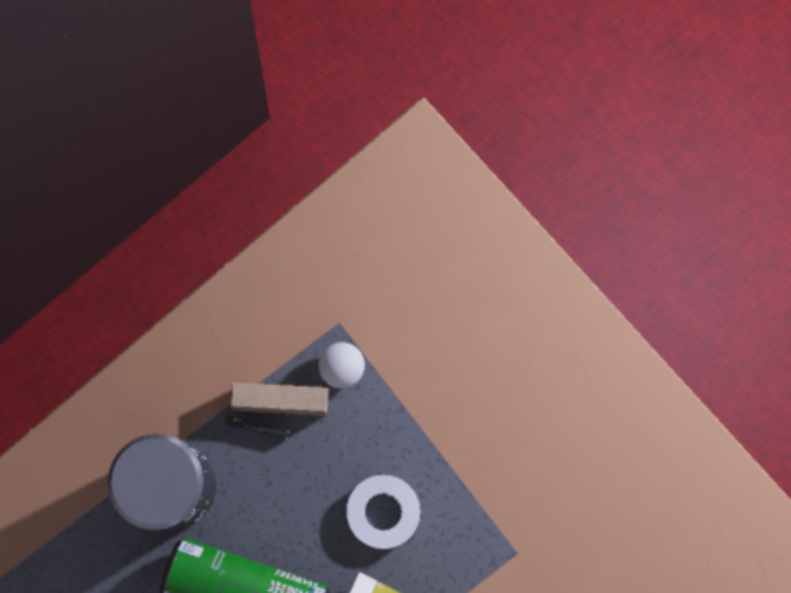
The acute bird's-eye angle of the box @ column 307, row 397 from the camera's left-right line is 3°.
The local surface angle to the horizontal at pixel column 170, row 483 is 0°.
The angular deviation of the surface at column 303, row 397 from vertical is 90°.
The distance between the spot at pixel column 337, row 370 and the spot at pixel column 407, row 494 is 0.120 m.
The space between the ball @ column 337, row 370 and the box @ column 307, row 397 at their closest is 0.005 m.
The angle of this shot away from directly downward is 11°.
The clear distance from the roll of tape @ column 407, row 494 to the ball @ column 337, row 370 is 0.079 m.
